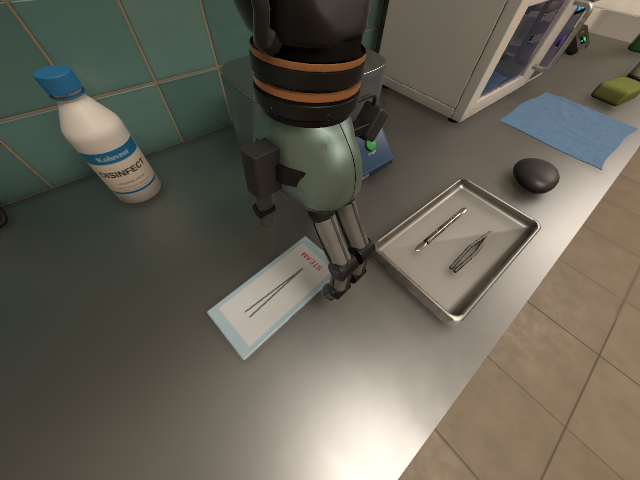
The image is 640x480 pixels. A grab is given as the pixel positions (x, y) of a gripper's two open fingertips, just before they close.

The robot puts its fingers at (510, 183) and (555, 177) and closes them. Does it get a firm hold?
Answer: Yes

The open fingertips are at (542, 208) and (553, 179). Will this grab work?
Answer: No

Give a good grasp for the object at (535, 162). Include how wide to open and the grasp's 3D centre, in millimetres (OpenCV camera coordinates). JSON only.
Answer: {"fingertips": [[504, 166], [557, 194]], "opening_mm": 88, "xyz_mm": [355, -102, 418]}

